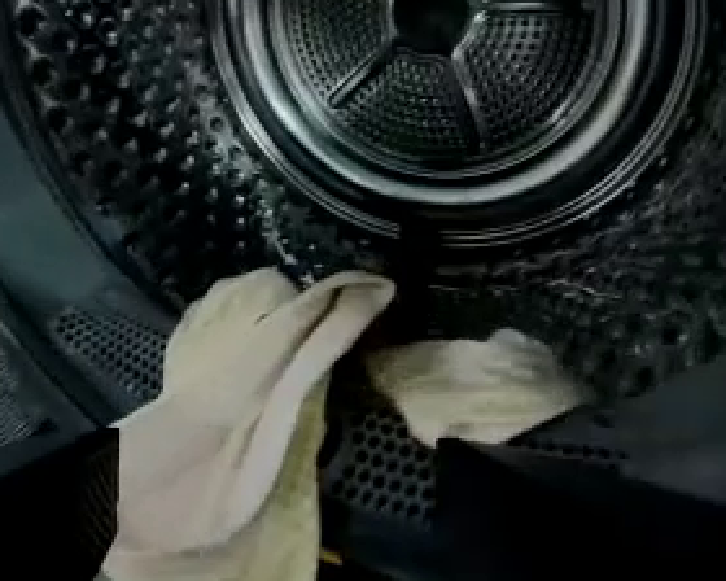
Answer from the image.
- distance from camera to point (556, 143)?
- 16.7 in.
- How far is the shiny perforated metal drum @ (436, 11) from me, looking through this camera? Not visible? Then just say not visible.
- 15.2 in.
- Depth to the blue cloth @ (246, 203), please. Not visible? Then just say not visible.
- not visible
